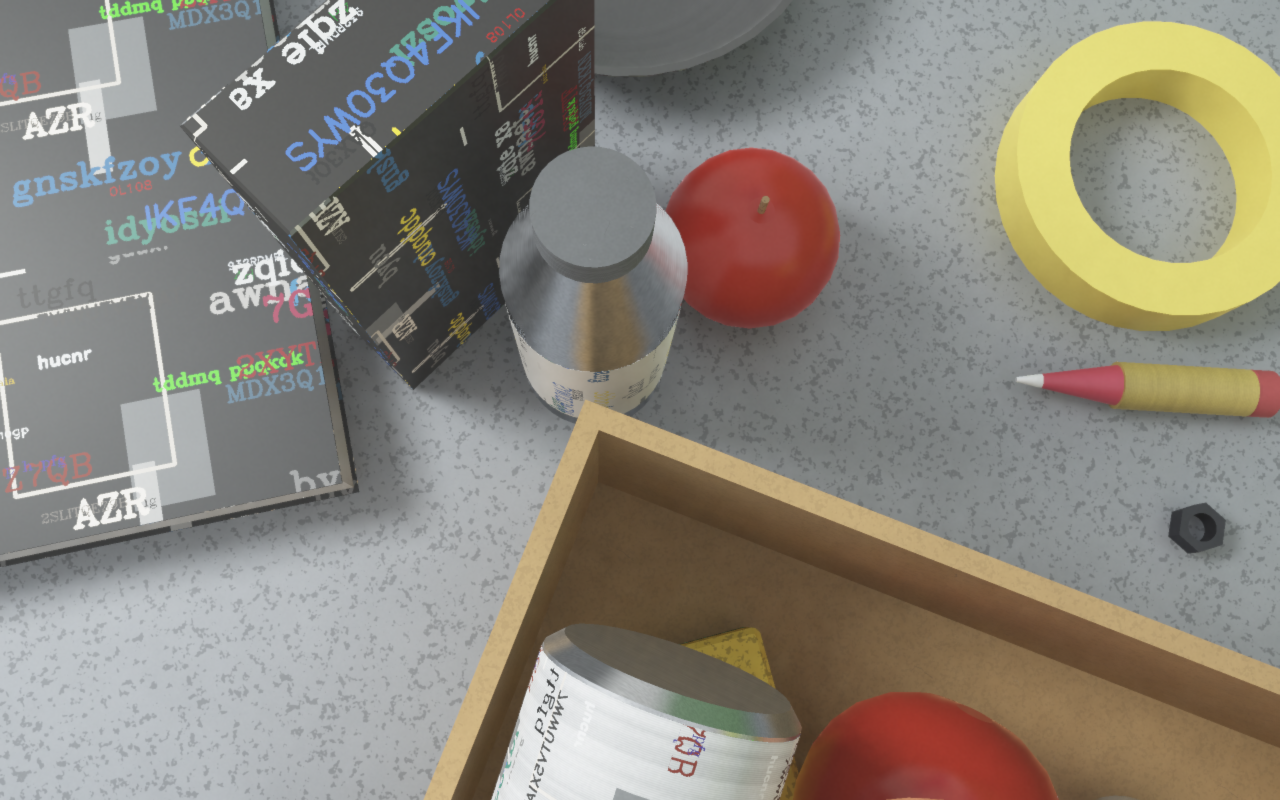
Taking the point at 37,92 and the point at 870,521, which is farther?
the point at 37,92

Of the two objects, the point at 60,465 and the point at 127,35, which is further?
the point at 127,35

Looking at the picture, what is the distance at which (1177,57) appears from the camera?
43.2 cm

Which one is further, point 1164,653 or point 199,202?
point 199,202

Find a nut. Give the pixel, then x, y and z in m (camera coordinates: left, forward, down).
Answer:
(1208,521), at (-0.208, 0.419, 0.044)

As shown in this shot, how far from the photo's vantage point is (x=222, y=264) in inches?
15.69

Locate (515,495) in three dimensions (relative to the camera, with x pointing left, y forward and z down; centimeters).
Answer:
(4.5, 41.6, 3.5)

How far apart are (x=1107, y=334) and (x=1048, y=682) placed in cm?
13.2

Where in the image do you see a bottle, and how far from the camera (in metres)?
(593,283), 0.286 metres

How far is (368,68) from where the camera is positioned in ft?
0.851

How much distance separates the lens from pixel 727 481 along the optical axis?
30.1 cm

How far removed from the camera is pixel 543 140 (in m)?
0.328

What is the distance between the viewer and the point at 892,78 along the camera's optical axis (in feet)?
1.484

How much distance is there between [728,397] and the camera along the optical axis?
426 millimetres

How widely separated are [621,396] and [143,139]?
0.195 metres

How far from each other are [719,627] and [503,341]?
131mm

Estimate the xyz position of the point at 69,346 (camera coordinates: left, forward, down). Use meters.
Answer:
(0.194, 0.391, -0.018)

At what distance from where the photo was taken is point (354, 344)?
0.424m

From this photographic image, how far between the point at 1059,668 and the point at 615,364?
8.17 inches
